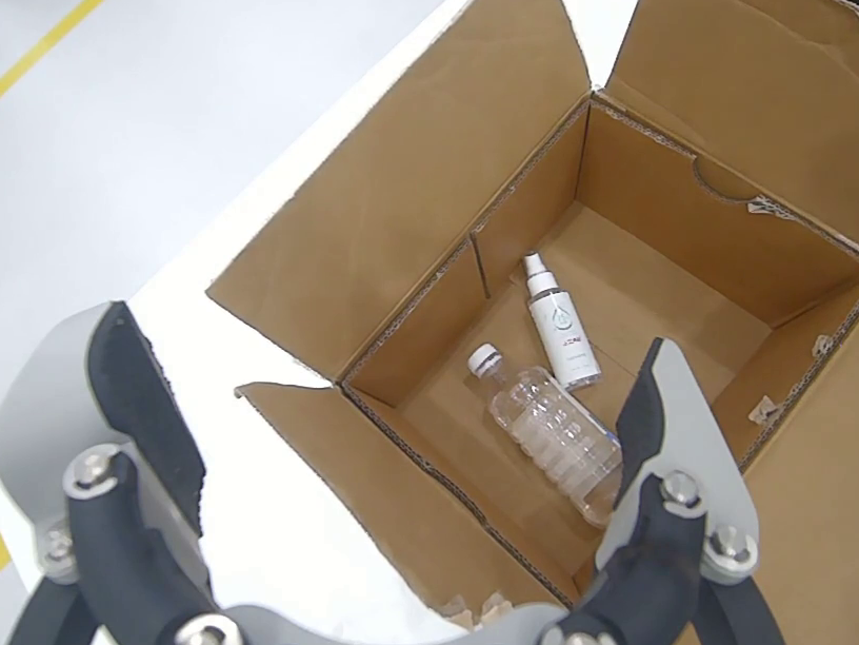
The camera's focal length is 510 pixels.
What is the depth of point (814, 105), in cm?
29.6
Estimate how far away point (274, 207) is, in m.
0.619
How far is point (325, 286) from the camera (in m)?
0.333
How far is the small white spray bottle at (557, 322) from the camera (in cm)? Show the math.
Physical size ~ 13.7 cm
Edge pixels: (529, 253), (583, 386)
Size in the image = sqrt((583 - 529)**2 + (386 - 253)**2) = 144 px
Distance = focal length * physical size / size in the image = 510 * 13.7 / 144 = 48.5 cm
